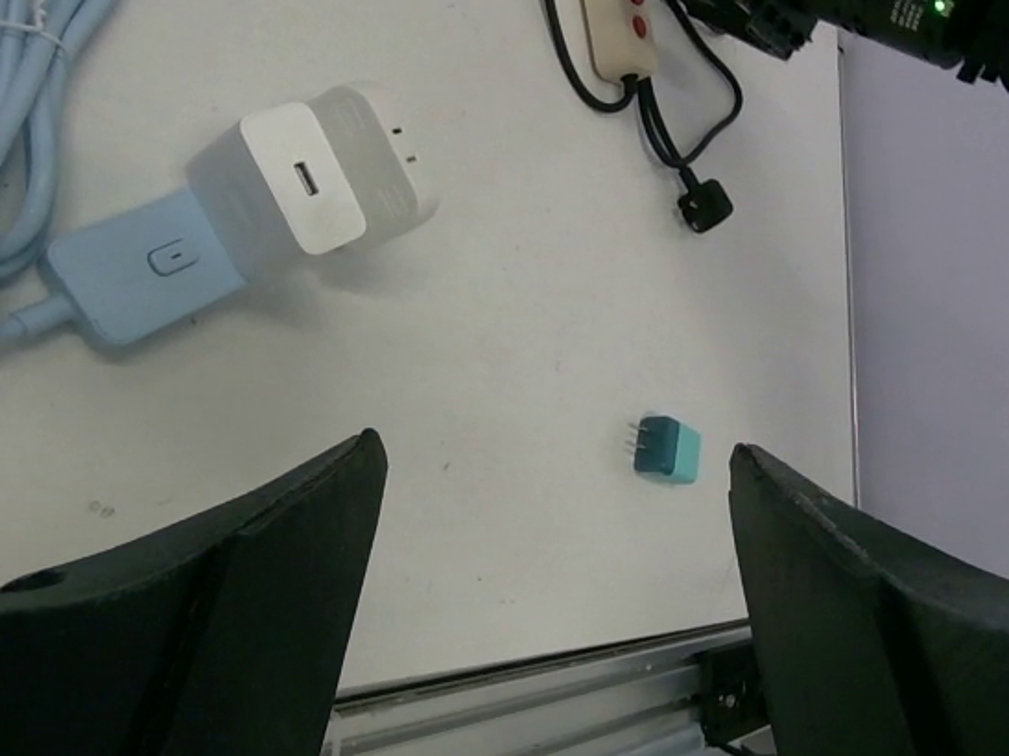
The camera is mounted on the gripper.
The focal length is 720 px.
Horizontally speaking, is the white USB charger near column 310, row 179 between the blue socket block near column 666, row 443 and the right edge of the image?
Answer: no
If a robot mixed up left and right and fetched what it thought was the left one of the white USB charger and the blue socket block near column 666, row 443 in this image, which would it bring, the blue socket block near column 666, row 443 or the white USB charger?
Answer: the blue socket block
